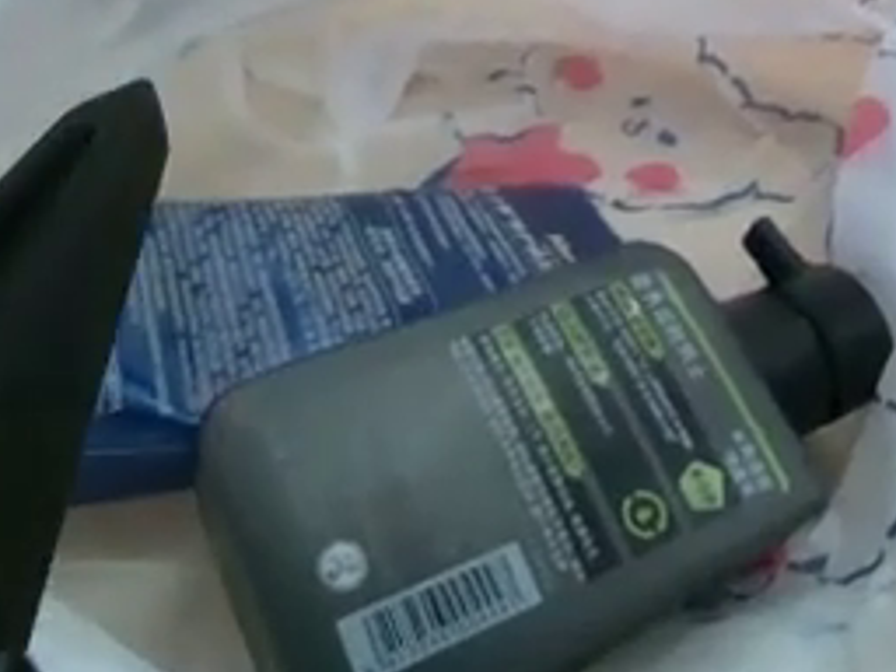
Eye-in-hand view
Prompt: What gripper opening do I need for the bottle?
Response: Around 65 mm.

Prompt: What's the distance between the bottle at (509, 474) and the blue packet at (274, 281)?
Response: Around 80 mm.

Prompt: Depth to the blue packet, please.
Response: Around 250 mm.

